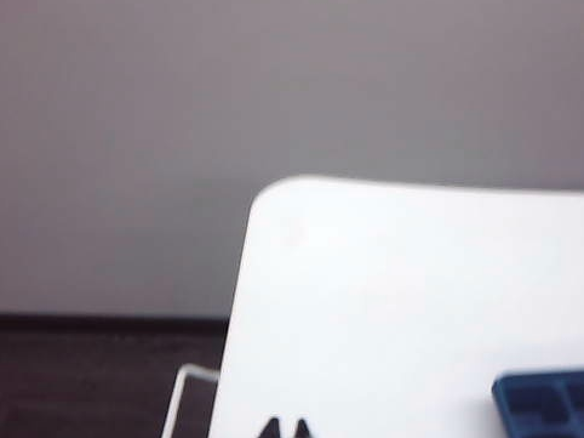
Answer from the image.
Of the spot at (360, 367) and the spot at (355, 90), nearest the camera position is the spot at (360, 367).
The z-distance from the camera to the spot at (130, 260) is 108.3 cm.
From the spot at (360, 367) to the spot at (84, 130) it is 69.2 cm.
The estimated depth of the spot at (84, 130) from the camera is 88.3 cm.
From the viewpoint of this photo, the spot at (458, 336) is 35.1 cm away.
